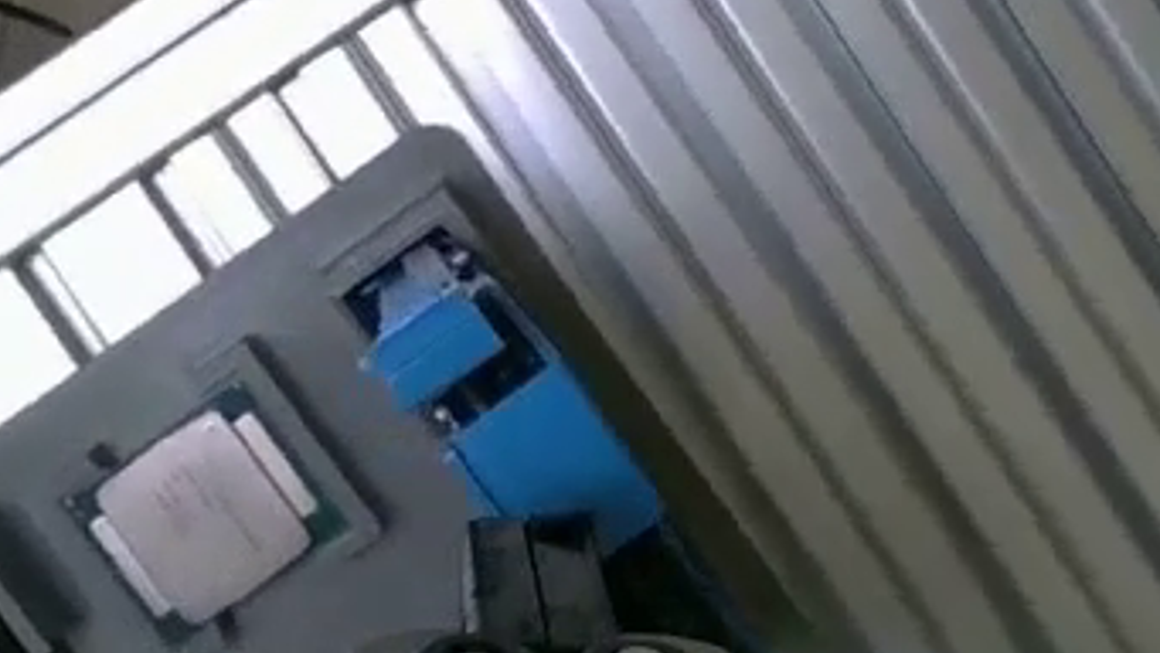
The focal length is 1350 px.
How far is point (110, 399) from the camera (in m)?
0.34
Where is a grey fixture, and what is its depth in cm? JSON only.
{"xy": [318, 304], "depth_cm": 33.9}
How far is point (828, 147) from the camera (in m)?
0.34
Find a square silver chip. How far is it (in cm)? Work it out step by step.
Pixel: (212, 518)
Opposite edges: (127, 573), (284, 460)
Apparent span = √((284 - 127)² + (573 - 460)²) = 193 px
Actual span ≈ 4.7 cm
Distance from the camera = focal length · actual span / apparent span = 1350 · 4.7 / 193 = 32.9 cm
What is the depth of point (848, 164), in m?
0.34
